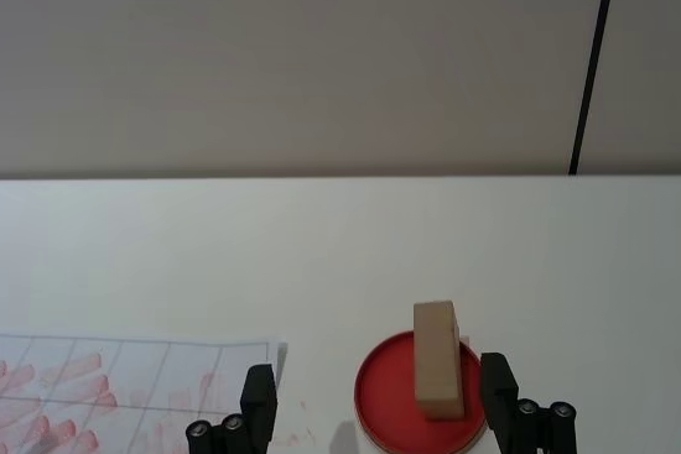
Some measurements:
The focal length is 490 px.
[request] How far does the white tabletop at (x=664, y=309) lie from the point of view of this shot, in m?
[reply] 0.266 m
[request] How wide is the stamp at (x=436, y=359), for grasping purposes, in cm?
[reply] 2.2 cm
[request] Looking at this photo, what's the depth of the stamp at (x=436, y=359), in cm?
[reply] 23.2 cm
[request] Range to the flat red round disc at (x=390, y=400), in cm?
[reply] 25.5 cm
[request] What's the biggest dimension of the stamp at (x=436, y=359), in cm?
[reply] 5.8 cm
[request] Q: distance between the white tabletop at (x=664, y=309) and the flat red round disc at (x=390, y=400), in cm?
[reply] 15.8 cm
